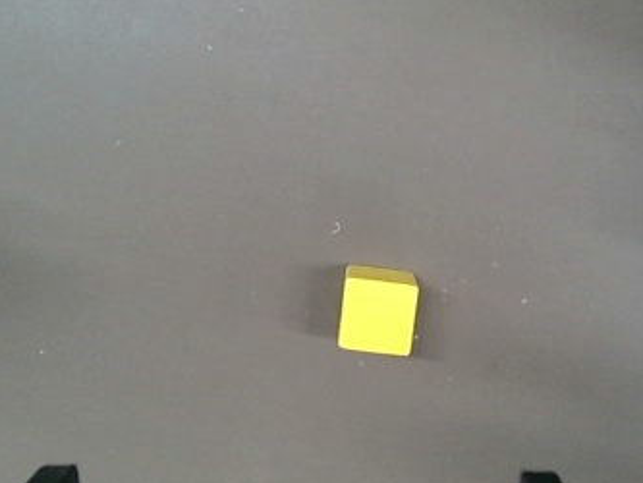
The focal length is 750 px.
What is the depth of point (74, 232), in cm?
55.3
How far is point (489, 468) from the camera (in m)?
0.569
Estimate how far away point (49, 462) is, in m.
0.577
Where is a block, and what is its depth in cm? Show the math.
Position in the image: (379, 296)
Opposite edges: (374, 353), (383, 269)
Size in pixels = sqrt((383 - 374)^2 + (353 - 269)^2) = 84 px
Real size: about 5.9 cm
Distance from the camera = focal length * real size / size in pixels = 750 * 5.9 / 84 = 52.7 cm
